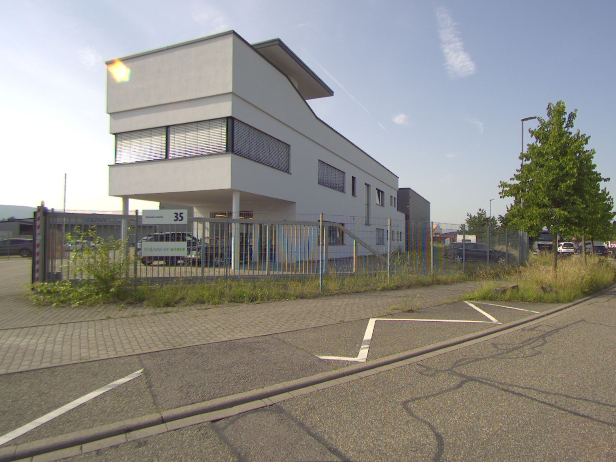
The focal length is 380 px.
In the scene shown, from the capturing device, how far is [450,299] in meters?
8.90

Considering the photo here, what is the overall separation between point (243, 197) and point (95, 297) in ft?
41.9

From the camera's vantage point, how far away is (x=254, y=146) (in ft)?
61.7

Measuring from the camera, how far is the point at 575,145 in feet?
35.6

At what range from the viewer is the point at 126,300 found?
8.82 meters

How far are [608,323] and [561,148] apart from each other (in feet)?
21.7

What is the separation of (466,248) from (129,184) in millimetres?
15970

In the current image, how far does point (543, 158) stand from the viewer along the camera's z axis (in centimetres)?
1255

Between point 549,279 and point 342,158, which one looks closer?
point 549,279

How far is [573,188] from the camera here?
446 inches

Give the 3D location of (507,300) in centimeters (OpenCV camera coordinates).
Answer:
(489, 162, 898)

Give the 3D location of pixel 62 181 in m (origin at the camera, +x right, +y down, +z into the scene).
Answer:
(-21.25, -4.16, 34.42)

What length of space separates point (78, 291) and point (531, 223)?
13290 mm

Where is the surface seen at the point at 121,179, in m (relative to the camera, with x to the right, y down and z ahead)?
(-9.22, -2.41, 19.42)

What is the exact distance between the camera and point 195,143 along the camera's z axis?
17517 millimetres

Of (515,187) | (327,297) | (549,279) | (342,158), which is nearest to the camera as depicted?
(327,297)

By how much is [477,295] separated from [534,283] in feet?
5.73

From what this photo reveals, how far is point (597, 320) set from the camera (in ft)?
22.4

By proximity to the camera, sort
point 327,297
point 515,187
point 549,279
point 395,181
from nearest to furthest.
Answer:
point 327,297, point 549,279, point 515,187, point 395,181

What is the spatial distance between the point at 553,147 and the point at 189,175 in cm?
1430

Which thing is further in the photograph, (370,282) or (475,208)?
(475,208)

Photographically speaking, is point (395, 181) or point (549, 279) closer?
point (549, 279)

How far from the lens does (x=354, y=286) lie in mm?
10637
